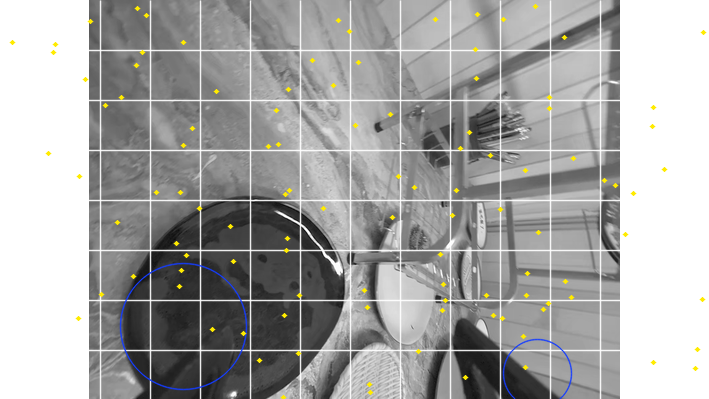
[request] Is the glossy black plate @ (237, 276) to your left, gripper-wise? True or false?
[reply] true
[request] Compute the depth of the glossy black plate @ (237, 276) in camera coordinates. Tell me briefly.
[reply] Around 20.3 centimeters.
